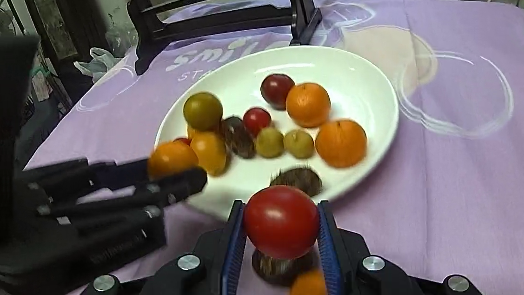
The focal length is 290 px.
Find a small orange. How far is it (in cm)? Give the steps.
Position in the image: (307, 102)
Edges: (286, 105), (330, 105)
Apparent span = 330 − 286 = 44 px
Physical span ≈ 4.4 cm
Distance = focal length × physical span ÷ apparent span = 290 × 4.4 ÷ 44 = 29.0 cm
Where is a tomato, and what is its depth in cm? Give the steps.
Position in the image: (281, 219)
Edges: (243, 222), (319, 222)
Apparent span = 319 − 243 = 76 px
Physical span ≈ 2.9 cm
Distance = focal length × physical span ÷ apparent span = 290 × 2.9 ÷ 76 = 11.1 cm
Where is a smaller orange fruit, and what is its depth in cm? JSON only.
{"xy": [170, 158], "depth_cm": 17.7}
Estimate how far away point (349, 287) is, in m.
0.070
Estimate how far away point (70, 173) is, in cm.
14.6
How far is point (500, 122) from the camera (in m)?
0.227
